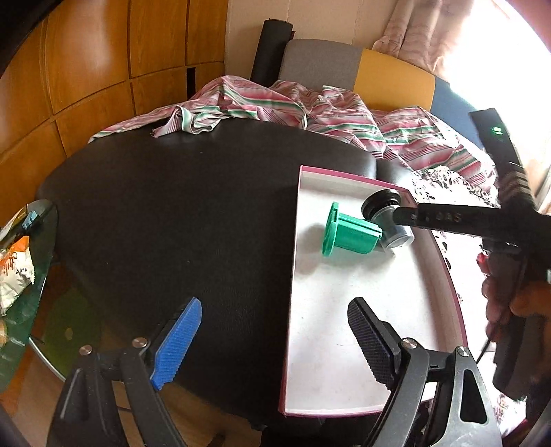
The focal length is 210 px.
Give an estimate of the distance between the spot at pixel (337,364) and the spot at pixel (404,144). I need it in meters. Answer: Roughly 0.730 metres in a straight line.
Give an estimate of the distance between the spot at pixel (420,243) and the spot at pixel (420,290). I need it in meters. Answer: Roughly 0.077 metres in a straight line.
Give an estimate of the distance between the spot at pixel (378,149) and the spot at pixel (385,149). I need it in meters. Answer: Roughly 0.038 metres in a straight line.
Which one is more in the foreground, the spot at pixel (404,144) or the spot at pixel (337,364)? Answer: The spot at pixel (337,364).
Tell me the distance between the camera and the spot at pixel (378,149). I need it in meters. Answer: 0.554 metres from the camera.
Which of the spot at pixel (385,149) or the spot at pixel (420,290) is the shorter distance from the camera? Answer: The spot at pixel (420,290) is nearer the lens.
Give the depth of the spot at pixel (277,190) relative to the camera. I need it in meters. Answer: I'd say 0.307 metres.
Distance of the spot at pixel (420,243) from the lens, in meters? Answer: 0.243 metres or so.
